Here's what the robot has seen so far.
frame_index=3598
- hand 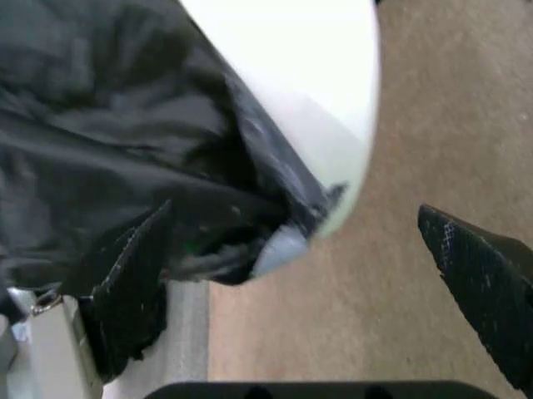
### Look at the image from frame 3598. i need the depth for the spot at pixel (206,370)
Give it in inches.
30.1

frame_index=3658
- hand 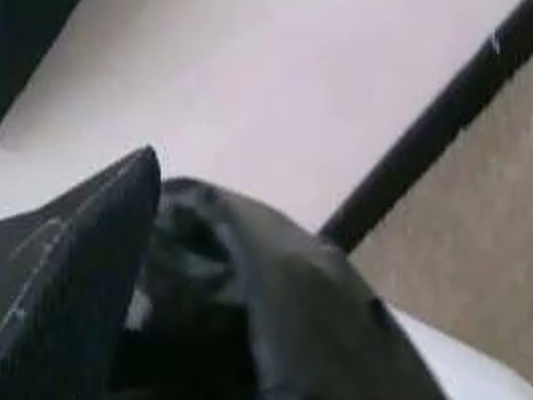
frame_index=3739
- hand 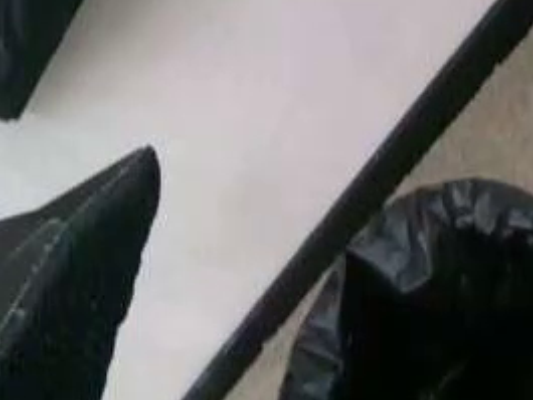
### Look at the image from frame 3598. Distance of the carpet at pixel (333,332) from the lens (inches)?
18.9

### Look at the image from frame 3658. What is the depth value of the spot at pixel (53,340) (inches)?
3.5

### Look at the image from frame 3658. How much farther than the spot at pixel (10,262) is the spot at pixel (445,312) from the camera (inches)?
23.1

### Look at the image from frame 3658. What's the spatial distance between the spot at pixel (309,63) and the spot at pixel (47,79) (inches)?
9.7

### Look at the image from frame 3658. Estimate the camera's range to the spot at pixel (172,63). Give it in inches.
25.5

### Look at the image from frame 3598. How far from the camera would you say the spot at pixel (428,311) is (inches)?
14.6

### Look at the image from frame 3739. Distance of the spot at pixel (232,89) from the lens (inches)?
27.0

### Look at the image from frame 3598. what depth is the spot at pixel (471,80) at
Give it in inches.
15.3

